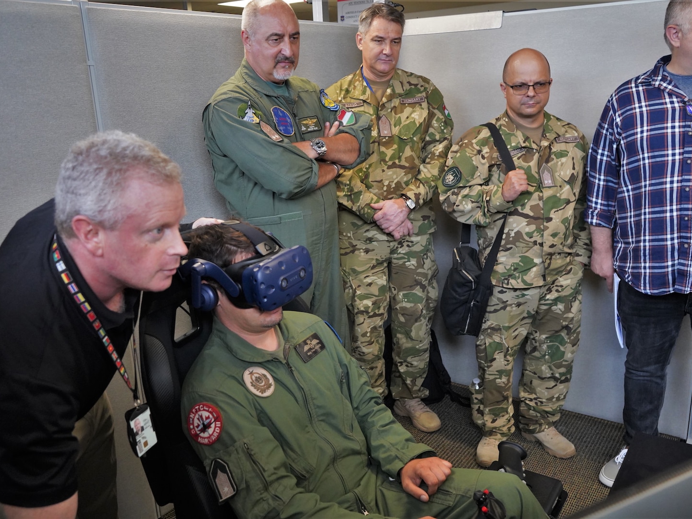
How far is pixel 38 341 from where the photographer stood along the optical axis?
1.04m

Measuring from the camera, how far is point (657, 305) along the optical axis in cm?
217

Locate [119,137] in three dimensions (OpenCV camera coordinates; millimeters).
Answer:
(-404, -218, 1106)

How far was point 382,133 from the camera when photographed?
2661 mm

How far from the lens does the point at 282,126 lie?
2.26 meters

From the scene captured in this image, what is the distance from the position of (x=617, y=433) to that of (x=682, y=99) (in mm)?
1515

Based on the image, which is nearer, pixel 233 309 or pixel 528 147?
pixel 233 309

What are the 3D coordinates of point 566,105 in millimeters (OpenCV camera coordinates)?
(987, -692, 2719)

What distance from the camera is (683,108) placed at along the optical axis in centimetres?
202

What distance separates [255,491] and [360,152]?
4.92 ft

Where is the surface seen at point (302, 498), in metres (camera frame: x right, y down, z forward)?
(-0.09, 0.51, 1.31)

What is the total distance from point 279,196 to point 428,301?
0.94 metres

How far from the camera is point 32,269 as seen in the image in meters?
1.09

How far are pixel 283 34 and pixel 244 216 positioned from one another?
67 cm

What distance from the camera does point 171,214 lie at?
110cm

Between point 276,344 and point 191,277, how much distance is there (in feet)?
1.00

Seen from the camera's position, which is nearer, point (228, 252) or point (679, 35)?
point (228, 252)

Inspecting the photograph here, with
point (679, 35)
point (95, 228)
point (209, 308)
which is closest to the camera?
point (95, 228)

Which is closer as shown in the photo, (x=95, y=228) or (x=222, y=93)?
(x=95, y=228)

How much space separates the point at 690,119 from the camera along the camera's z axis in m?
2.01

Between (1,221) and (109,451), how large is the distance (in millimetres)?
684

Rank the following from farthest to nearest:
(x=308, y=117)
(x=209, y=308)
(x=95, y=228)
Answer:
1. (x=308, y=117)
2. (x=209, y=308)
3. (x=95, y=228)

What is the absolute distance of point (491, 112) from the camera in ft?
9.48
